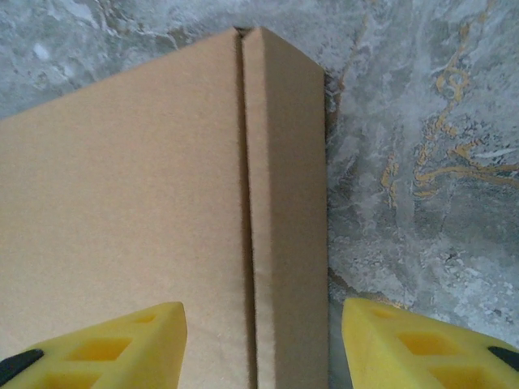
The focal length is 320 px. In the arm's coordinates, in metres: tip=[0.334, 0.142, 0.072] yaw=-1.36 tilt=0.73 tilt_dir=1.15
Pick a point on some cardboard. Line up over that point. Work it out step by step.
Cardboard: at (165, 182)
Going straight down, the gripper lands at: (297, 295)
Offset right in the image ≈ -0.048 m
Offset up in the image ≈ 0.040 m
Image right, in the arm's axes = (cos(yaw), sin(yaw)) = (cos(-1.36), sin(-1.36)) = (0.209, -0.978)
Image up, in the arm's axes = (-sin(yaw), cos(yaw)) = (0.978, 0.209)
Move = offset right × image right + offset up × image up = -0.048 × (0.209, -0.978) + 0.040 × (0.978, 0.209) = (0.029, 0.055) m
New position = tip + move = (0.334, 0.142) + (0.029, 0.055) = (0.363, 0.197) m
Length of the move = √(0.029² + 0.055²) = 0.062 m
Already lined up (within 0.02 m)? 0.062 ≥ 0.02, so no
